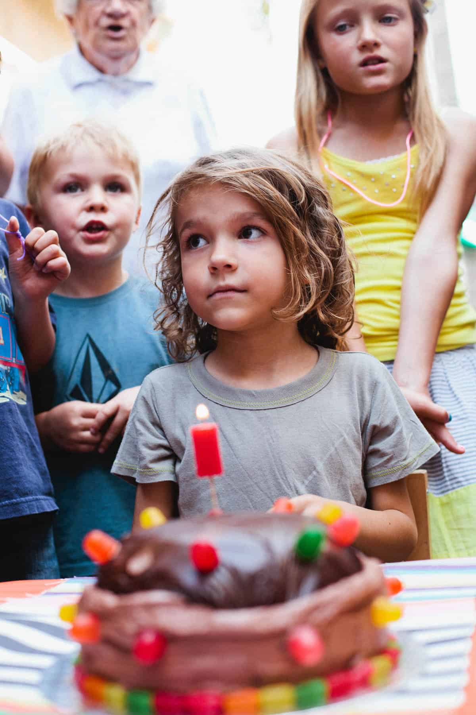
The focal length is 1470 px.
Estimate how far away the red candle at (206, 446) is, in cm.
109.9
